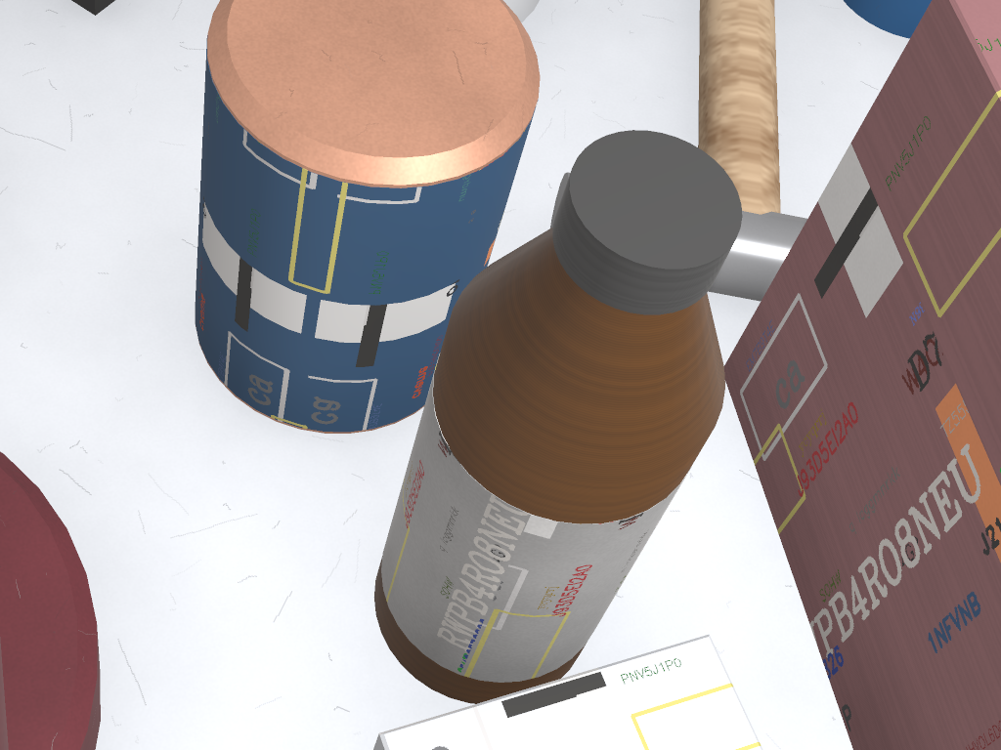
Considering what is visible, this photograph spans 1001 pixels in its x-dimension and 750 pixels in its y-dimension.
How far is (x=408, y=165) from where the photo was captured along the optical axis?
319 millimetres

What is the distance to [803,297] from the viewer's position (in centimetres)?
39.0

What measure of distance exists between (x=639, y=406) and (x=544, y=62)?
0.249 meters

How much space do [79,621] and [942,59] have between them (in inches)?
8.64

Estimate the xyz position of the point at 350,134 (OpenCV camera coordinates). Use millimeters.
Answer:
(-31, -50, 319)

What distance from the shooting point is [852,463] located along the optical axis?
1.222 feet

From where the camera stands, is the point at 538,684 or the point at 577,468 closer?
the point at 577,468

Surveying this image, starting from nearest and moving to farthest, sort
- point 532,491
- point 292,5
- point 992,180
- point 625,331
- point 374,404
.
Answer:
1. point 625,331
2. point 532,491
3. point 992,180
4. point 292,5
5. point 374,404

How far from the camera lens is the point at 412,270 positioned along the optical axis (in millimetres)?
346

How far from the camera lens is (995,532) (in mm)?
317

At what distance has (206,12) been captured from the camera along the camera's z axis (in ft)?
1.579

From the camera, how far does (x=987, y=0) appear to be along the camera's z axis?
1.045 ft

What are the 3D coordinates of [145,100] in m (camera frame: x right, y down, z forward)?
(-0.106, -0.082, 0.457)

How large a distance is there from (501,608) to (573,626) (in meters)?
0.022

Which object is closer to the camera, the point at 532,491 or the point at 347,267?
the point at 532,491

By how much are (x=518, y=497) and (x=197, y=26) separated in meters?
0.249

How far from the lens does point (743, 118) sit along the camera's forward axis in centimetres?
46.5

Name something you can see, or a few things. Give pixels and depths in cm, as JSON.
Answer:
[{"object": "bottle", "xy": [560, 422], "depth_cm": 27.5}]
